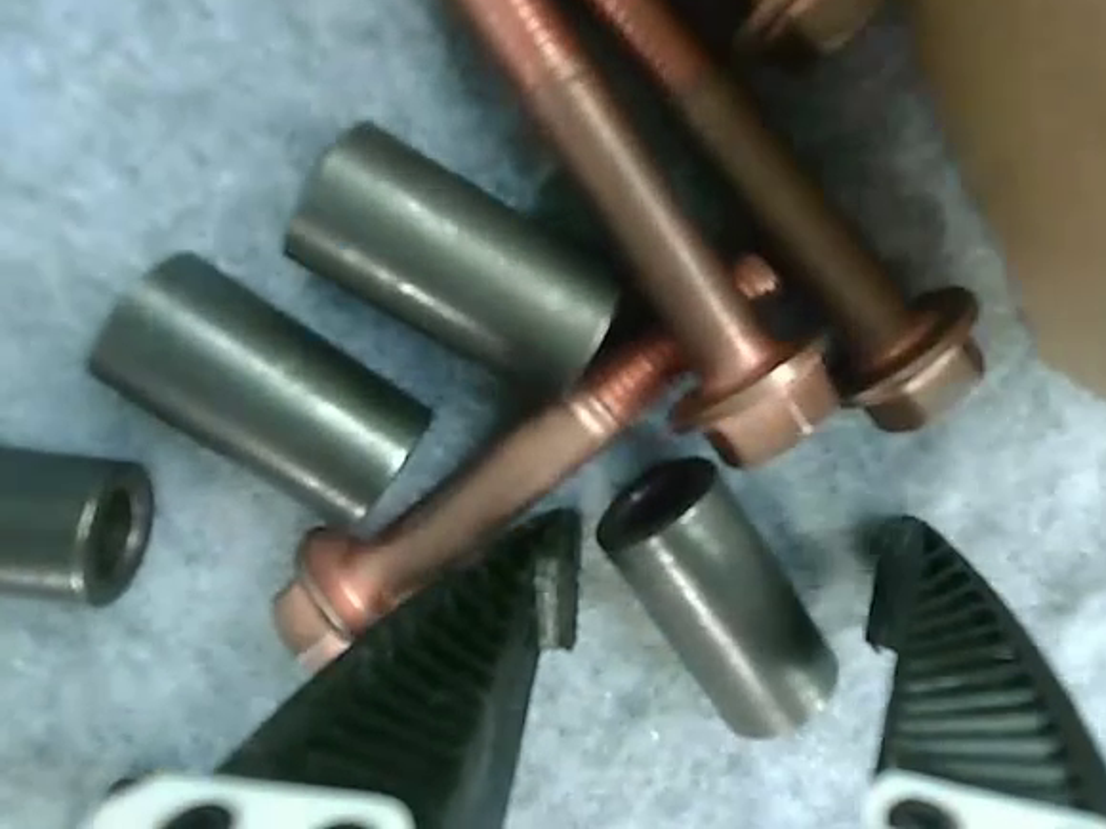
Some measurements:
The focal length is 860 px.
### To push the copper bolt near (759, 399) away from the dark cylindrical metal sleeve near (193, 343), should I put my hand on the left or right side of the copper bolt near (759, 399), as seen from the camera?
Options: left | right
left

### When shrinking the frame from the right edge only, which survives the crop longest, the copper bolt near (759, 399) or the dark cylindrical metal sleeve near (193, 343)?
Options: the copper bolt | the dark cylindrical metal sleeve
the dark cylindrical metal sleeve

